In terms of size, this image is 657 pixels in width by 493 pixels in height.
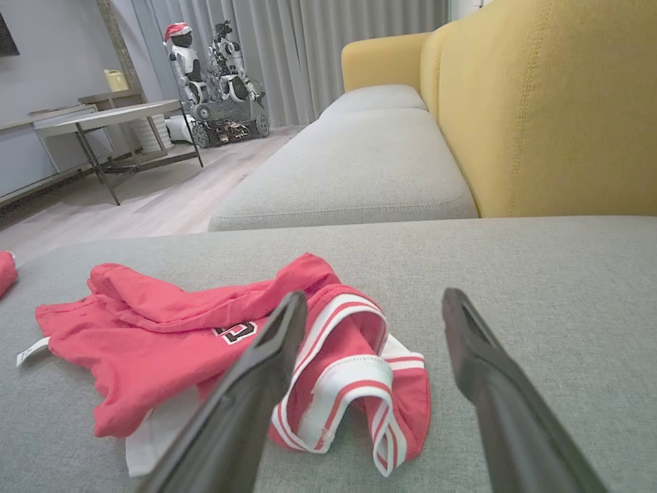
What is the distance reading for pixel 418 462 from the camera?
18.3cm

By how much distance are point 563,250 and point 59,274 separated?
2.099ft

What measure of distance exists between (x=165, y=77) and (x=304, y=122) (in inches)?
59.47

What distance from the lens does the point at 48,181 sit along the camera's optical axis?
91.01 inches

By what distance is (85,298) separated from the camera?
1.317 ft

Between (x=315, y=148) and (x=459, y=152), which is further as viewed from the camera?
(x=315, y=148)

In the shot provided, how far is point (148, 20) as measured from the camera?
3.652 meters

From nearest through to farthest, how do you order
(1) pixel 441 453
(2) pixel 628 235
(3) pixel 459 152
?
(1) pixel 441 453 → (2) pixel 628 235 → (3) pixel 459 152

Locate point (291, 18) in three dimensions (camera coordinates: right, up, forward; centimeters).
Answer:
(-34.0, 217.2, 341.7)

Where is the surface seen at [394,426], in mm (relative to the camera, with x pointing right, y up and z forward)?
(36, -100, 176)

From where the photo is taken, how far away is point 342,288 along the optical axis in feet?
0.662

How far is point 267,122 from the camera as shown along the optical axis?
3.510m

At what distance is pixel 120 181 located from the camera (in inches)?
103.60

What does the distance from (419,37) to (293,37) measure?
58.55 inches

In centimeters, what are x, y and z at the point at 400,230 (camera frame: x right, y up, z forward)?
(9.6, 2.2, 44.7)

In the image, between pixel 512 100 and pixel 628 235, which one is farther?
pixel 512 100

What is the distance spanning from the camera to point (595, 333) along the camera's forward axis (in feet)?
0.763

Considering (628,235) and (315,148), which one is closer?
(628,235)

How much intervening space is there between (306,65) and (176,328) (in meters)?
3.805

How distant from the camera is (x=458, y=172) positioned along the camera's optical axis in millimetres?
748

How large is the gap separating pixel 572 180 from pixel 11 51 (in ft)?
10.948

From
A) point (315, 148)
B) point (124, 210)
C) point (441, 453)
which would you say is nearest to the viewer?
point (441, 453)

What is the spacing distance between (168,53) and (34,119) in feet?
5.441
